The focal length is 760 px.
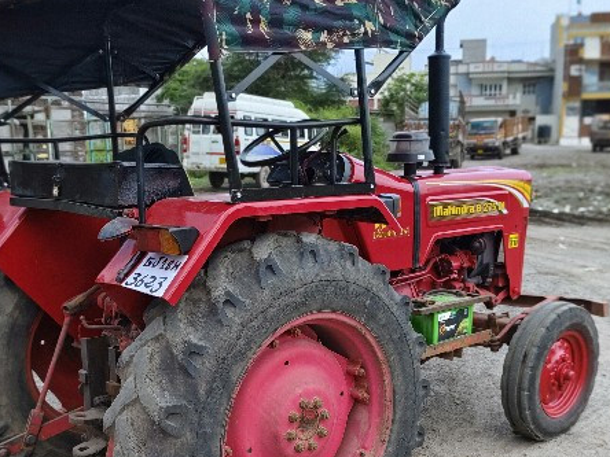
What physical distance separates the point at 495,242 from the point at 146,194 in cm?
271

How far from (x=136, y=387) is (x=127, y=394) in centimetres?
5

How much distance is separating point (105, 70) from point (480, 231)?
94.3 inches

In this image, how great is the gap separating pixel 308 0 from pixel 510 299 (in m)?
2.90

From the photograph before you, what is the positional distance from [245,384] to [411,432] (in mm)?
834

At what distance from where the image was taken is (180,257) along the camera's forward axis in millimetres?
2616

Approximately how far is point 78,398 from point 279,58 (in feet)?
6.82

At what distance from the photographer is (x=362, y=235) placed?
3.76 metres

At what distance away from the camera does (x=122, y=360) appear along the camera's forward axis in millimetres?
2641

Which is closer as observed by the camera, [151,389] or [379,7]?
[151,389]

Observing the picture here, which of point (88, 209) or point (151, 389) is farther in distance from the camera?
point (88, 209)

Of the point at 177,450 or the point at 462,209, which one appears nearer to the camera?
the point at 177,450

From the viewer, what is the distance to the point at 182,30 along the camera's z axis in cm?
390

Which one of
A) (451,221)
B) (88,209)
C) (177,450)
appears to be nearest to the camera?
(177,450)

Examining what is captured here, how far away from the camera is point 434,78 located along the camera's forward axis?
4.27 metres

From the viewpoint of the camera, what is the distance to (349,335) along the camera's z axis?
3.14m

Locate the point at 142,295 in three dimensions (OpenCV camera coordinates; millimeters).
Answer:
(-639, 265, 2971)

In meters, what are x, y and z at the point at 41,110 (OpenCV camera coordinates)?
(-3.01, -1.34, 8.82)

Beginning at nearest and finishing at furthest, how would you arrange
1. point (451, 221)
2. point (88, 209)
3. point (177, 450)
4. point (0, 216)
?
point (177, 450), point (88, 209), point (0, 216), point (451, 221)

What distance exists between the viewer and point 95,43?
3.93 meters

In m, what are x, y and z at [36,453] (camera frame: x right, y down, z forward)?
(-1.34, 1.12, 3.70)

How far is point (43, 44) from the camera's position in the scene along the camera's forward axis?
3823 millimetres

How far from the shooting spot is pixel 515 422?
4292 millimetres
